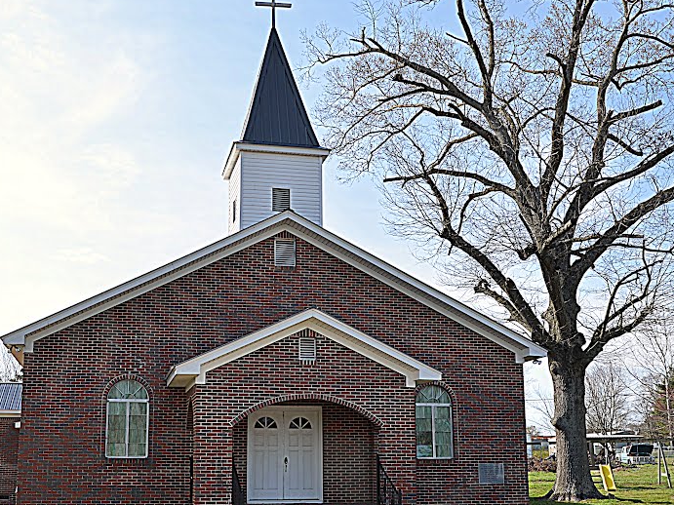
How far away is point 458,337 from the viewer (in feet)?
64.8

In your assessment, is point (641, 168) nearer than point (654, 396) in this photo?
Yes

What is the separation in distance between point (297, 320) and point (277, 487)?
3870 mm

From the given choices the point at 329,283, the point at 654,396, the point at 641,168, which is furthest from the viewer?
the point at 654,396

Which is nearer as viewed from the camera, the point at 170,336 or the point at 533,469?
the point at 170,336

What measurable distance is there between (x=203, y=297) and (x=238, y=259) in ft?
3.75

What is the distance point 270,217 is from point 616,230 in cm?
1111

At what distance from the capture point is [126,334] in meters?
17.8

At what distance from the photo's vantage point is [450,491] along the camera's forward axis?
18667 mm

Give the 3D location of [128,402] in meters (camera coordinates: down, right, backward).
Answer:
(3.01, -4.19, -17.56)

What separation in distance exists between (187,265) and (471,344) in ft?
21.2

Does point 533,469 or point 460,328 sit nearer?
point 460,328

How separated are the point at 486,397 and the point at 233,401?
19.9ft

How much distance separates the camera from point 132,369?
17630 millimetres

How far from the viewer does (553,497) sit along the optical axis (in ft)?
88.6

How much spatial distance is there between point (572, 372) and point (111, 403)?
14.3 m

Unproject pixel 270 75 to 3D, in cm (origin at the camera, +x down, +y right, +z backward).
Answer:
(-503, -189, -2533)

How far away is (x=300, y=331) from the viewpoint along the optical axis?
16.9 meters

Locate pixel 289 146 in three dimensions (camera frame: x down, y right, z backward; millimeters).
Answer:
(-2716, -1233, -22863)

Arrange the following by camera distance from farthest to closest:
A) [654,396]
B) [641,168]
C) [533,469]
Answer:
[654,396] > [533,469] > [641,168]

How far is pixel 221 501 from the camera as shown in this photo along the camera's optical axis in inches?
622

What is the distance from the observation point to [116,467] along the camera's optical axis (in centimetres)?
1718

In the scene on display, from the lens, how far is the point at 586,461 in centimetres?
2667
